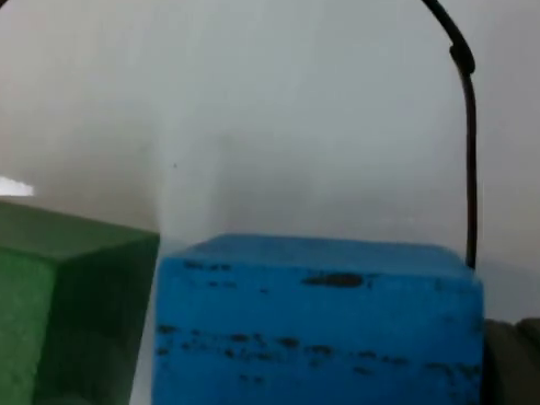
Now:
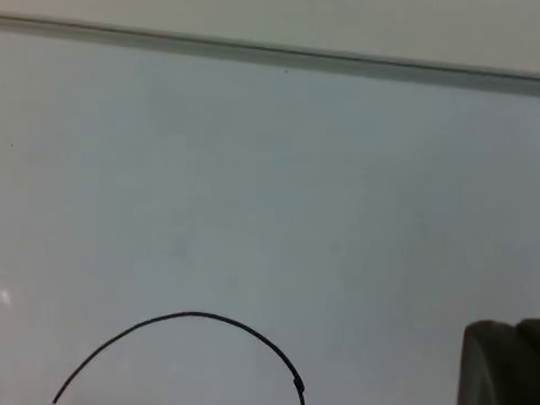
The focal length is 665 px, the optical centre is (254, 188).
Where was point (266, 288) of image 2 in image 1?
out of view
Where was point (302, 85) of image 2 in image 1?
out of view
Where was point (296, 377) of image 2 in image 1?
[457, 44]
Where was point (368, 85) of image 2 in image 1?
out of view
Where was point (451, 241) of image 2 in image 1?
out of view
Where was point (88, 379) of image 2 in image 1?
out of view
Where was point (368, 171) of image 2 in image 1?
out of view
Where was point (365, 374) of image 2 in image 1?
out of view
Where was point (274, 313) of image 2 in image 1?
out of view
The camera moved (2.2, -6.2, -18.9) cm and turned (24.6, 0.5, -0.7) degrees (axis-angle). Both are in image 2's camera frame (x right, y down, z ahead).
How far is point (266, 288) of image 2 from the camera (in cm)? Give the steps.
Same point in image 1: out of view, so can't triangulate
Depth by eye ≈ 36.6 cm
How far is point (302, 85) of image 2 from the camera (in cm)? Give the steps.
Same point in image 1: out of view, so can't triangulate
Depth by eye ≈ 42.3 cm
